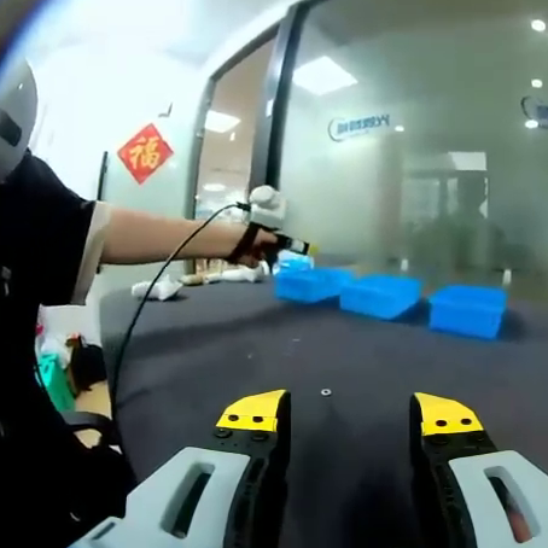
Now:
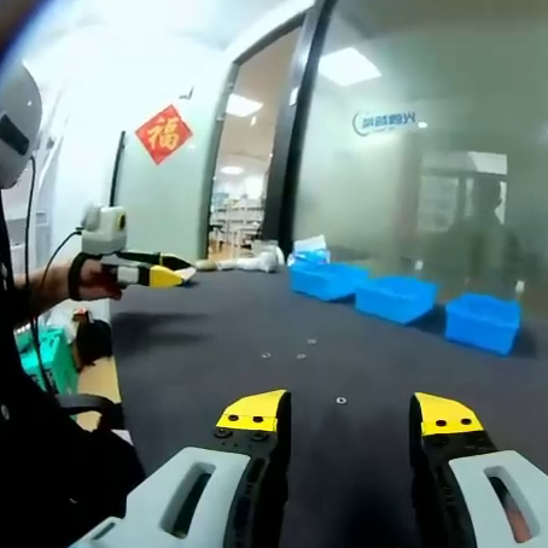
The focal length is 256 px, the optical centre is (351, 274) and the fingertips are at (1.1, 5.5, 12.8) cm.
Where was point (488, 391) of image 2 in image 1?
[478, 380]
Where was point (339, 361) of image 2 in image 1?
[325, 358]
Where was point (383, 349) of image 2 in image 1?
[368, 344]
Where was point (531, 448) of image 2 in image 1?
[527, 432]
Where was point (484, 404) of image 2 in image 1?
[475, 394]
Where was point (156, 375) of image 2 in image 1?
[148, 387]
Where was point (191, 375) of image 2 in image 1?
[181, 382]
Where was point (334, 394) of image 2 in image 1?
[320, 388]
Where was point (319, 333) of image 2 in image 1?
[305, 334]
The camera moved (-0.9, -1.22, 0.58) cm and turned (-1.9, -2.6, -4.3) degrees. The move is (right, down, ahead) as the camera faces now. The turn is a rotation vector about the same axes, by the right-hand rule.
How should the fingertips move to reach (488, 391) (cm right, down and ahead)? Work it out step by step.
Same point in image 1: (478, 380)
Lens distortion: too large to triangulate
Depth ≈ 23.3 cm
Right of the camera ≈ 15.2 cm
Down from the camera ≈ 13.0 cm
From the fingertips = (right, down, depth) - fingertips = (15.2, 13.0, 23.3) - (1.1, 5.5, 12.8) = (14.1, 7.5, 10.5) cm
Between the fingers? no
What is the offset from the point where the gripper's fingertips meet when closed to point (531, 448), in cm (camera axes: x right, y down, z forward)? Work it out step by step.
Same point in image 1: (527, 432)
Lens distortion: too large to triangulate
Depth ≈ 13.8 cm
Right of the camera ≈ 15.4 cm
Down from the camera ≈ 14.8 cm
From the fingertips = (right, down, depth) - fingertips = (15.4, 14.8, 13.8) - (1.1, 5.5, 12.8) = (14.3, 9.3, 1.0) cm
Between the fingers? no
